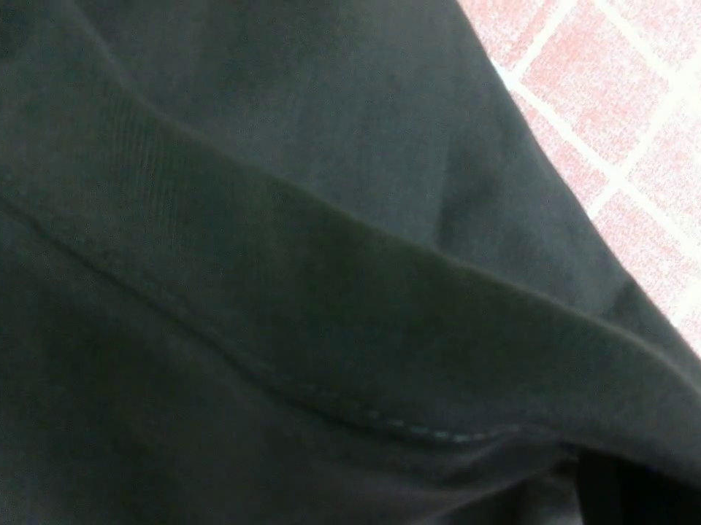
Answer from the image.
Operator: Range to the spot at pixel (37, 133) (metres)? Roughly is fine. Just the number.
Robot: 0.17
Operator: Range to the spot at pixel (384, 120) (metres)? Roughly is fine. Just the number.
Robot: 0.19
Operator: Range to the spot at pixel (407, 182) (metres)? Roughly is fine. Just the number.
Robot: 0.19
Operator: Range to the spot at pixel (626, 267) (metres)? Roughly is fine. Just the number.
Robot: 0.21
